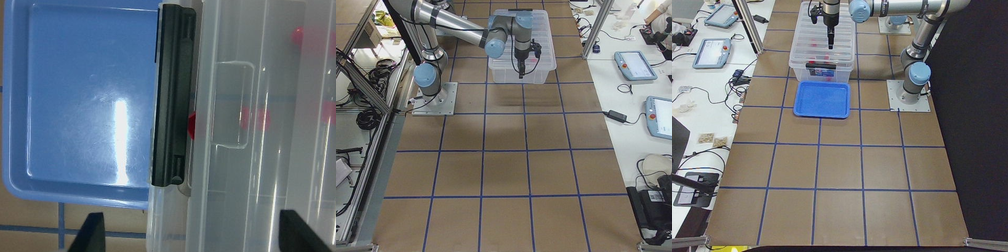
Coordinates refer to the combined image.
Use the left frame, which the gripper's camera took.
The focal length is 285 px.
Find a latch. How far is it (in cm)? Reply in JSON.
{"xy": [171, 95], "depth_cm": 27.5}
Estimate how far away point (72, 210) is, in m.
0.47
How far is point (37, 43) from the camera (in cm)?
44.7
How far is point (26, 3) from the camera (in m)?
0.43
